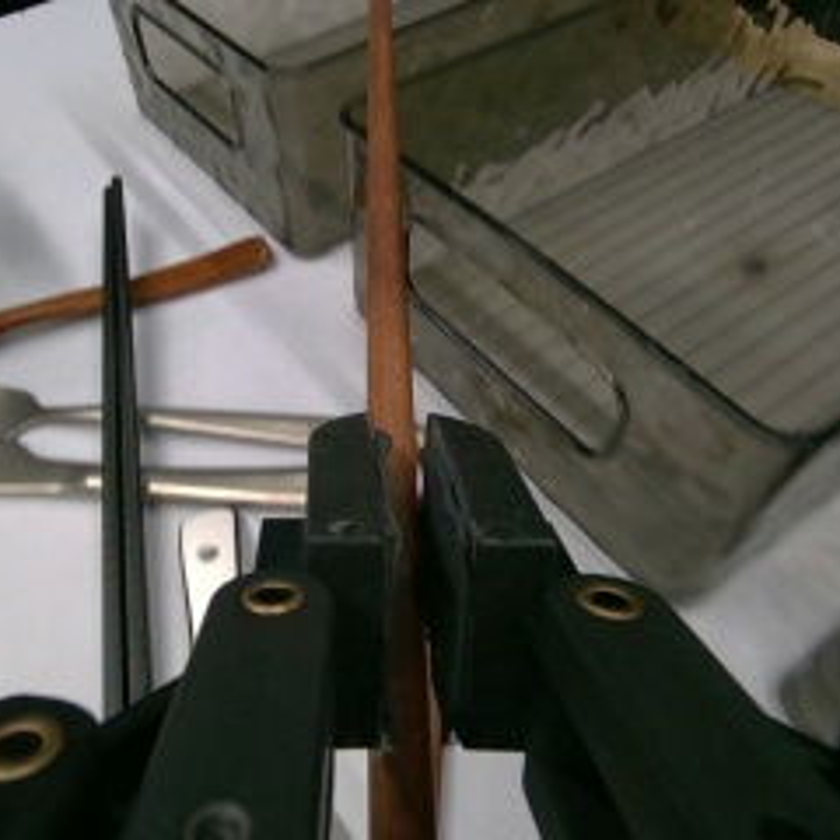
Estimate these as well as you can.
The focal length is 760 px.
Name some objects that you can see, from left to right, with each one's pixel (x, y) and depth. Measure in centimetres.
1. black chopstick: [124, 544]; 21.2 cm
2. gray transparent plastic bin: [253, 92]; 25.0 cm

